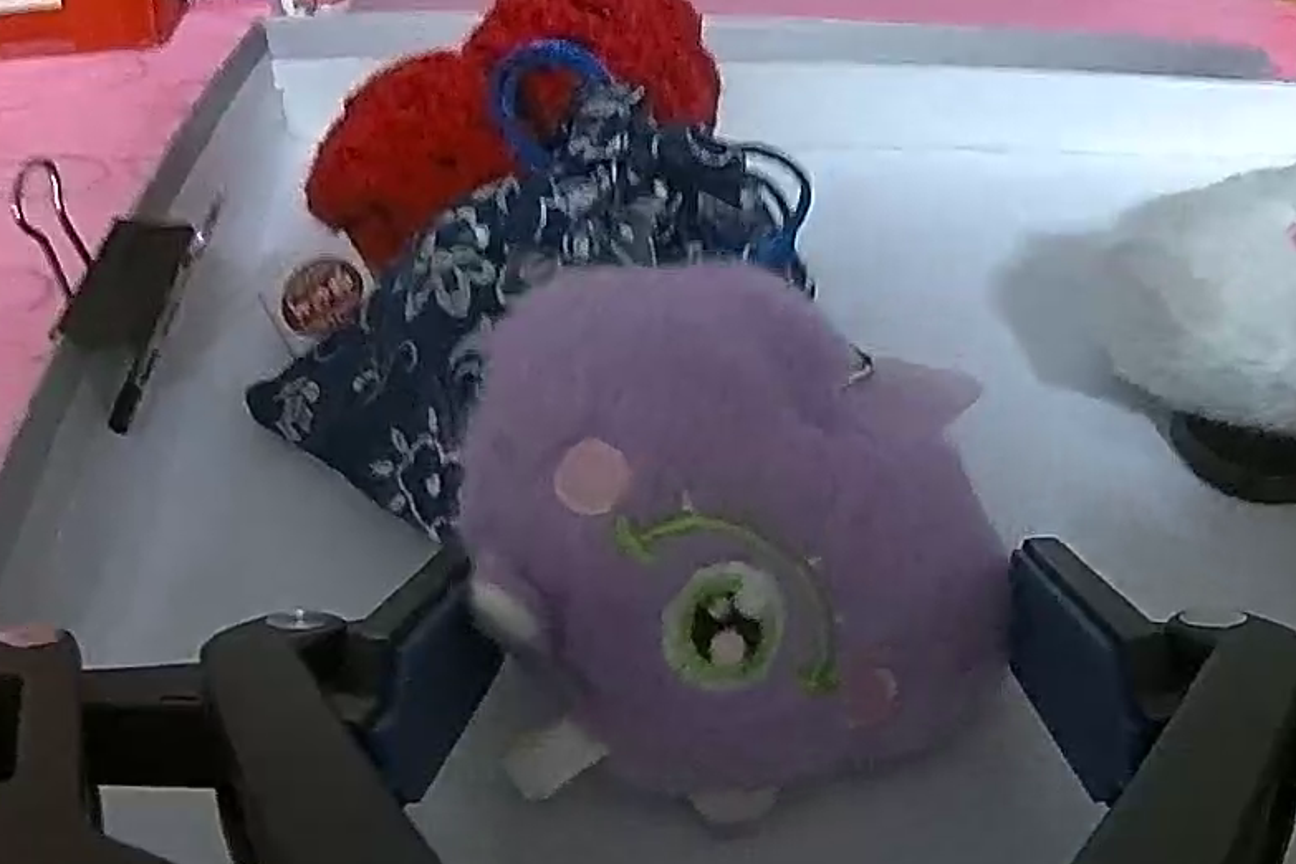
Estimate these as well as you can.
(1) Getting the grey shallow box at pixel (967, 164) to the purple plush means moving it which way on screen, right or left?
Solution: left
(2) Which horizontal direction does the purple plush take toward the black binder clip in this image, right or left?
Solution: left
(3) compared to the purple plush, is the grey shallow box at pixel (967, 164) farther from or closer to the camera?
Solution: farther
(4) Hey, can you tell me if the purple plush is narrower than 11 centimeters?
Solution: yes
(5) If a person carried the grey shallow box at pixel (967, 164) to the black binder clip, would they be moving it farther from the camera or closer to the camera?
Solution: closer
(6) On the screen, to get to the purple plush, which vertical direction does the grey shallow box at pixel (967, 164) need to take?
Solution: down
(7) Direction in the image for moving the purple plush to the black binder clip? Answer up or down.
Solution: up
